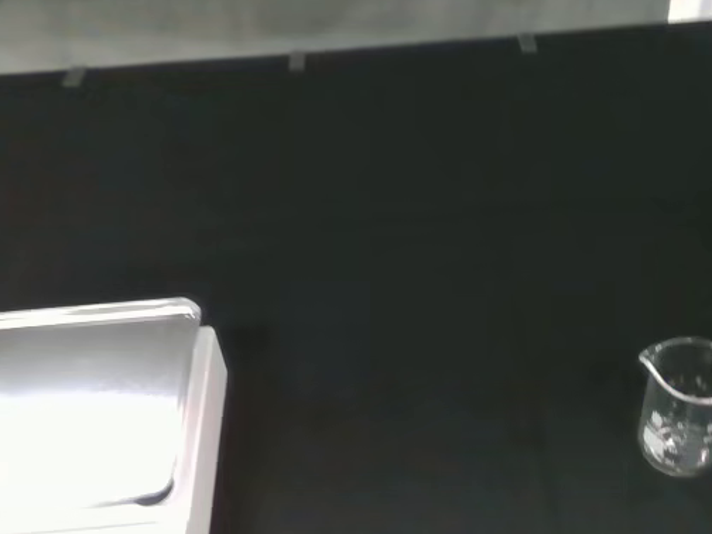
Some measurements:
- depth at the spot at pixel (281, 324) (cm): 68
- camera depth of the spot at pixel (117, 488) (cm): 49
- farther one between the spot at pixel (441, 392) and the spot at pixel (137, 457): spot at pixel (441, 392)
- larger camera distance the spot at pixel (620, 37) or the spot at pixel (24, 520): spot at pixel (620, 37)
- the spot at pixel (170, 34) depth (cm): 130
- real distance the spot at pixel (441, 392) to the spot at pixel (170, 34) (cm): 88
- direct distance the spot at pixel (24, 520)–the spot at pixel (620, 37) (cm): 81
